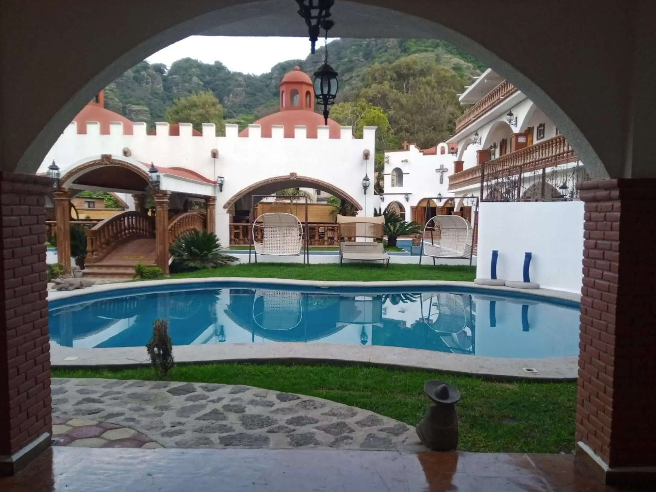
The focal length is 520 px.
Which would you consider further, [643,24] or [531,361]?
[531,361]

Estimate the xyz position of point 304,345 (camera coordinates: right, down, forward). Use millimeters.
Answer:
(-324, 1378, 7092)

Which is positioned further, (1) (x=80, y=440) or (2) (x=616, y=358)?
(1) (x=80, y=440)

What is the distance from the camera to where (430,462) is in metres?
3.63

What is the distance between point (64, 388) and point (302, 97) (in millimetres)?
22979

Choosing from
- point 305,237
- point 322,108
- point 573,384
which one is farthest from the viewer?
point 305,237

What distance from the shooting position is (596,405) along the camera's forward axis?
3.49 m

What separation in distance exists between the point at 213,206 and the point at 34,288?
16891 mm

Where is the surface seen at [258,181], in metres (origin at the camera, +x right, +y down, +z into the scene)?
(-2.77, -2.54, 20.64)

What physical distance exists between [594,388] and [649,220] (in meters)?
1.21

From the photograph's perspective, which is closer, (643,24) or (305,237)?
(643,24)

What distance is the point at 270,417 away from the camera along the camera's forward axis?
471 cm

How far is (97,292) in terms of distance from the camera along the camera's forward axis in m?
12.5

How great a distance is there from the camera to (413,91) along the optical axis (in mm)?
50801

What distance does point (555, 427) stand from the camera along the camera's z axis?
4.46 metres

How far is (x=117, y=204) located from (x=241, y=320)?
26.5 m

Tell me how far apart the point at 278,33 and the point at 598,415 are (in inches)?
153

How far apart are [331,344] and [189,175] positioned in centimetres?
1329

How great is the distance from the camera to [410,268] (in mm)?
16513

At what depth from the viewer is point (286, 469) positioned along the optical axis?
3522mm

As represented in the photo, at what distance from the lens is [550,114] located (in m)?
3.73

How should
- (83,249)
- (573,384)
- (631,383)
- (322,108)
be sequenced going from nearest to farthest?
(631,383) → (322,108) → (573,384) → (83,249)

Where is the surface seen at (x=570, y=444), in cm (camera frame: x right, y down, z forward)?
(198, 161, 412)
